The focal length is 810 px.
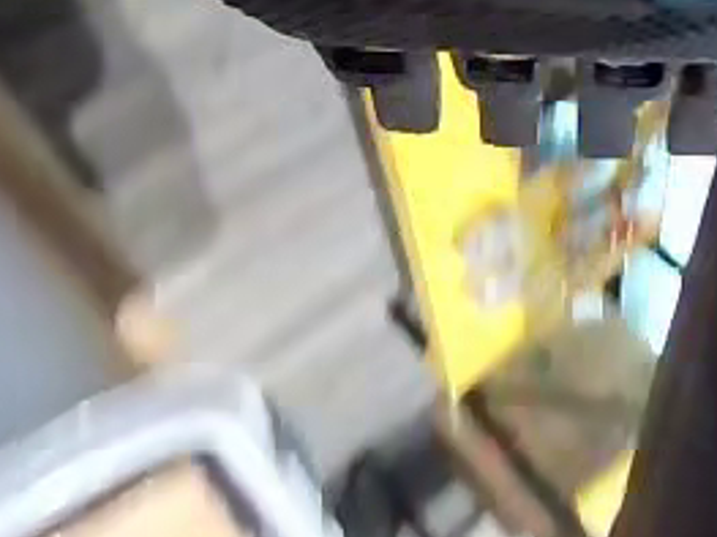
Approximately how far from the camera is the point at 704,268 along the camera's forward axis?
5.6 centimetres

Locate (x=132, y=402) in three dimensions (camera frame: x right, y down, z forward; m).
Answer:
(-0.099, 0.061, 0.425)

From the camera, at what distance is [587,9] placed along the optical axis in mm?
67

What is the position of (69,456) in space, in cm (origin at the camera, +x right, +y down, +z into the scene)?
(-12.0, 8.1, 41.2)

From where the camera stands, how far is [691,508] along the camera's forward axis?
61mm

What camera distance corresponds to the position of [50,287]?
0.49 m

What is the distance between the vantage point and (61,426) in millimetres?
426

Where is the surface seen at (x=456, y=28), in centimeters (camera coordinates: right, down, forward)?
(0.9, -2.2, 7.5)

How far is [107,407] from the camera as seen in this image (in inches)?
16.77

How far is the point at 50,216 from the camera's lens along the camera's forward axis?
1.809 ft

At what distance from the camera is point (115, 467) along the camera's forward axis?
41.6 centimetres

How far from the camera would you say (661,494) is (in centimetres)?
6.5
